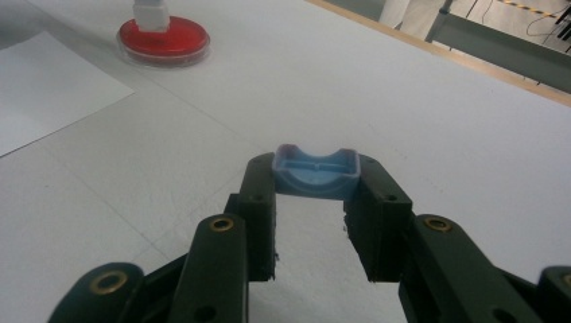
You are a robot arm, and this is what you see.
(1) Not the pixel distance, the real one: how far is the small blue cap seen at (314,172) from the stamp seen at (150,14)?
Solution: 225 millimetres
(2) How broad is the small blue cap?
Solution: 14 millimetres
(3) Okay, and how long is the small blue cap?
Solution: 27 millimetres
